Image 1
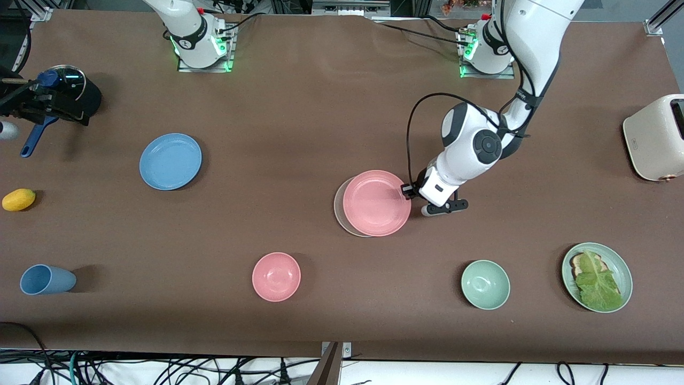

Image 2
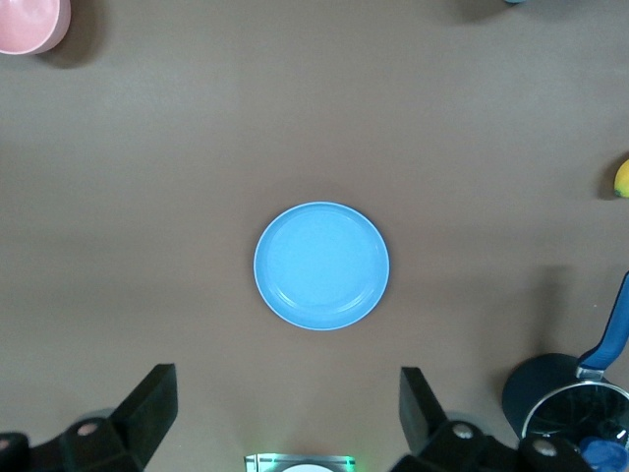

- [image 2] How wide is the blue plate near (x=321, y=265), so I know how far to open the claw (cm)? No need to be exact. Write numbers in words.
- Twenty centimetres
